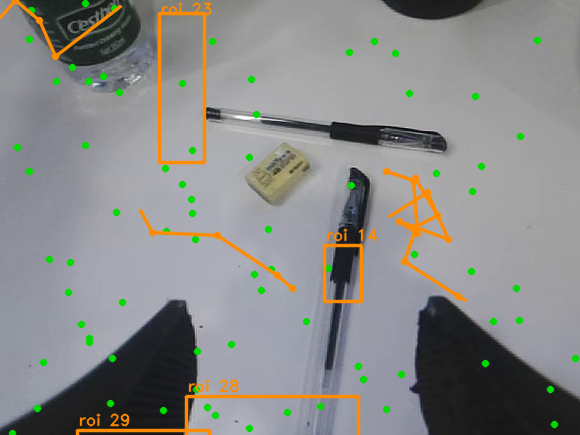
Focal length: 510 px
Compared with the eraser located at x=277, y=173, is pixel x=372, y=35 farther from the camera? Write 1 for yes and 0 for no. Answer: 1
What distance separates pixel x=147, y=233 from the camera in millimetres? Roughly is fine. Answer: 301 mm
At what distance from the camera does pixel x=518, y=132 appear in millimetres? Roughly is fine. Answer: 293 mm
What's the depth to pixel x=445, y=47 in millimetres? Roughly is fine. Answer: 330 mm
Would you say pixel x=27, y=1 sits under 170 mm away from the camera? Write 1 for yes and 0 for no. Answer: 0
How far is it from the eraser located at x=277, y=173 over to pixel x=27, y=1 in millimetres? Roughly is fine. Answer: 166 mm
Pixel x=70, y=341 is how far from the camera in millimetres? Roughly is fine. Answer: 279 mm
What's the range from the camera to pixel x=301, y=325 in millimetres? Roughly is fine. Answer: 262 mm
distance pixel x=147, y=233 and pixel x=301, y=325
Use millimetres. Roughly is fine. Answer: 107 mm
